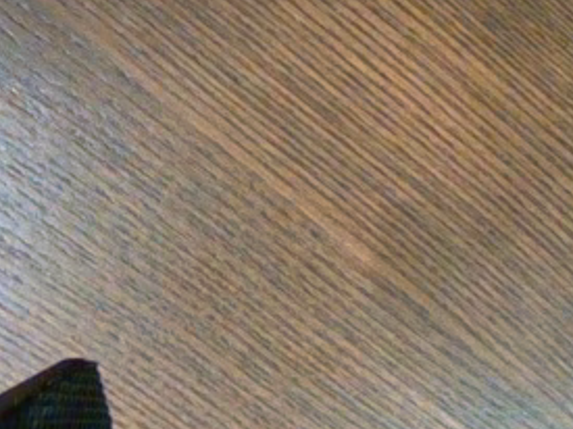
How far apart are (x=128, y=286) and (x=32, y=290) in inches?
0.77

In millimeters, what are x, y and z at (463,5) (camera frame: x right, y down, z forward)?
(36, -43, 134)

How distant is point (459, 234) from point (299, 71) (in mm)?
48

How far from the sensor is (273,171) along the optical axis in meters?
0.145

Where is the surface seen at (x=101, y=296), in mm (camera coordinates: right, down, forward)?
(-37, 17, 154)

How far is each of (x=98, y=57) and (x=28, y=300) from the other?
5.3cm

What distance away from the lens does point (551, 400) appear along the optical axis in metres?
0.145

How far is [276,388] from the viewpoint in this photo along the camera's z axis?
0.501ft

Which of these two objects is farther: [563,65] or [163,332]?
[163,332]

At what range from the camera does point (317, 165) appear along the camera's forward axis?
14.3 centimetres

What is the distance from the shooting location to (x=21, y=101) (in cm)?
14.9

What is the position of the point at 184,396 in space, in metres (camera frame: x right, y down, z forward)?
(-0.020, 0.038, 0.155)

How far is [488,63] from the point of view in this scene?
13.5 cm

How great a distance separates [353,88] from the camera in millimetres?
140

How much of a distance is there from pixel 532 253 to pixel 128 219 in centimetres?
8.5

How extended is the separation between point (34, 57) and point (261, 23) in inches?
1.81

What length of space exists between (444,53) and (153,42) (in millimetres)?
60

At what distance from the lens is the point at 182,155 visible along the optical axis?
0.482 feet

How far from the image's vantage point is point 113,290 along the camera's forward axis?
15.4 cm
